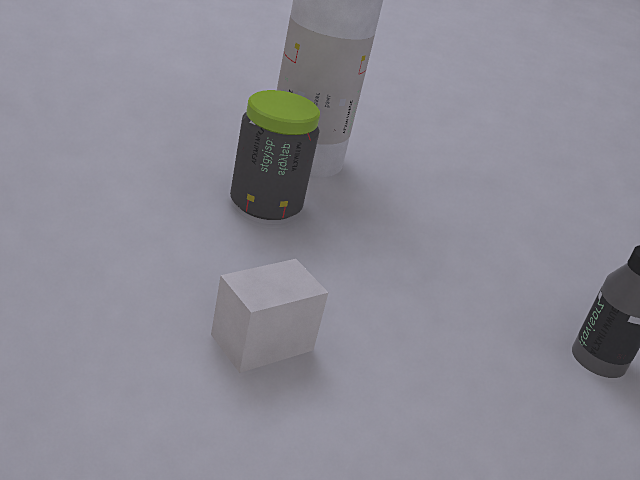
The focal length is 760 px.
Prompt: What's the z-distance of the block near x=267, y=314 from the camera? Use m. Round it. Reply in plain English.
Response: Looks like 0.53 meters.

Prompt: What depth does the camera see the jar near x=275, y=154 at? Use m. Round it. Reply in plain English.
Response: 0.68 meters from the camera.

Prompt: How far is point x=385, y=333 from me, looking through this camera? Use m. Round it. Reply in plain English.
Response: 0.62 meters, roughly.

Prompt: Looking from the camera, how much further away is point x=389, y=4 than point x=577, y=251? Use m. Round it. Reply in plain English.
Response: It's 0.67 meters deeper.

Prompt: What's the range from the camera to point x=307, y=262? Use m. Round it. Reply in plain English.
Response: Approximately 0.68 meters.

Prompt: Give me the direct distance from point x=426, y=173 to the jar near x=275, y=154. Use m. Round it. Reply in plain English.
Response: I'd say 0.26 meters.

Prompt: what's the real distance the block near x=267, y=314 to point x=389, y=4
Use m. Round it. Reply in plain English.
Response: approx 1.09 meters

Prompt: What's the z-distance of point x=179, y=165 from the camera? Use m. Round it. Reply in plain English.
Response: It's roughly 0.78 meters from the lens.

